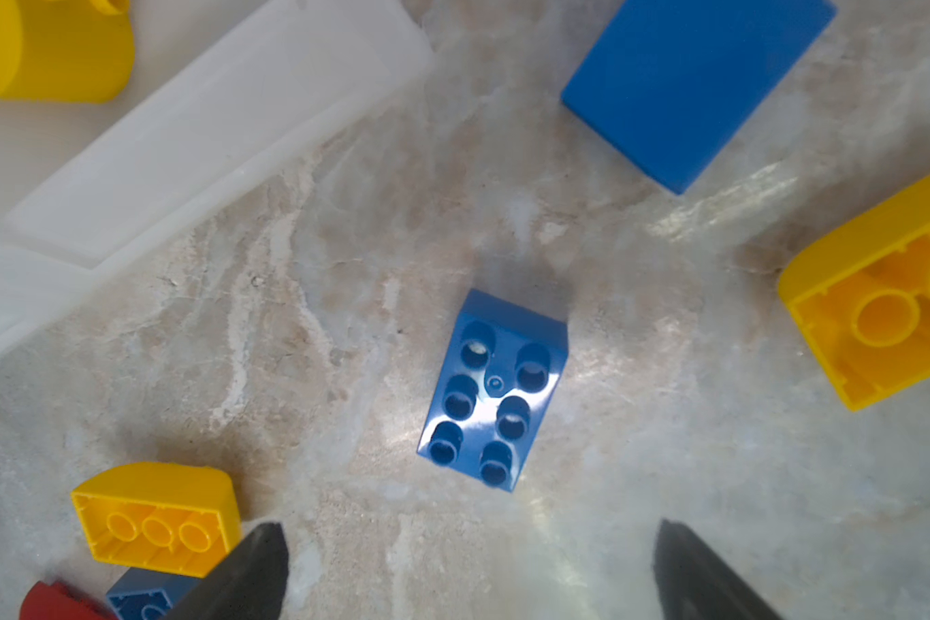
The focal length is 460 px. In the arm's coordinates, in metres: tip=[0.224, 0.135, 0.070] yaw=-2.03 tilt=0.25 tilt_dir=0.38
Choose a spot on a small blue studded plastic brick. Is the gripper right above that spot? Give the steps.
Small blue studded plastic brick: pixel (144, 595)
Going straight down, the gripper lands at: (509, 438)
Offset right in the image: about -0.152 m
Offset up in the image: about -0.094 m
Image right, in the arm's axes = (cos(yaw), sin(yaw)) = (cos(-2.03), sin(-2.03)) = (-0.443, -0.896)
Image up, in the arm's axes = (-sin(yaw), cos(yaw)) = (0.896, -0.443)
Move = offset right * image right + offset up * image up = -0.152 * (-0.443, -0.896) + (-0.094) * (0.896, -0.443) = (-0.017, 0.178) m
New position = tip + move = (0.224, 0.135) + (-0.017, 0.178) = (0.207, 0.313) m
Length of the move = sqrt((-0.017)^2 + 0.178^2) = 0.179 m
Lined up (within 0.02 m)? 0.179 >= 0.02, so no
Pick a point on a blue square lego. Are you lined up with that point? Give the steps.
Blue square lego: pixel (507, 354)
Going straight down, the gripper lands at: (509, 438)
Offset right in the image: about -0.002 m
Offset up in the image: about 0.024 m
Image right, in the arm's axes = (cos(yaw), sin(yaw)) = (cos(-2.03), sin(-2.03)) = (-0.443, -0.896)
Image up, in the arm's axes = (-sin(yaw), cos(yaw)) = (0.896, -0.443)
Move = offset right * image right + offset up * image up = -0.002 * (-0.443, -0.896) + 0.024 * (0.896, -0.443) = (0.022, -0.009) m
New position = tip + move = (0.224, 0.135) + (0.022, -0.009) = (0.246, 0.126) m
Length of the move = sqrt(0.022^2 + (-0.009)^2) = 0.024 m
Lined up (within 0.02 m)? 0.024 >= 0.02, so no
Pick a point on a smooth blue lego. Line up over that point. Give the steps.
Smooth blue lego: pixel (725, 11)
Going straight down, the gripper lands at: (509, 438)
Offset right in the image: about 0.039 m
Offset up in the image: about 0.097 m
Image right, in the arm's axes = (cos(yaw), sin(yaw)) = (cos(-2.03), sin(-2.03)) = (-0.443, -0.896)
Image up, in the arm's axes = (-sin(yaw), cos(yaw)) = (0.896, -0.443)
Move = offset right * image right + offset up * image up = 0.039 * (-0.443, -0.896) + 0.097 * (0.896, -0.443) = (0.070, -0.078) m
New position = tip + move = (0.224, 0.135) + (0.070, -0.078) = (0.294, 0.057) m
Length of the move = sqrt(0.070^2 + (-0.078)^2) = 0.105 m
Lined up before the move (within 0.02 m)? 0.105 >= 0.02, so no
